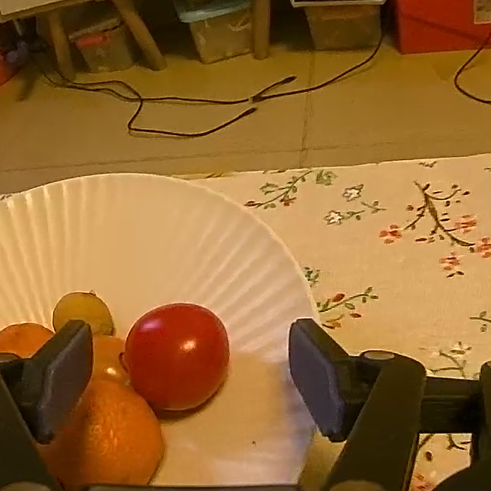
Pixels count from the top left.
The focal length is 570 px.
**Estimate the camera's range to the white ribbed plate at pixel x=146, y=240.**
24.7 centimeters

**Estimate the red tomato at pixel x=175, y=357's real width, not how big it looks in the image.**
3.5 centimeters

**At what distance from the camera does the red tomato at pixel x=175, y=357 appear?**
17.5 centimeters

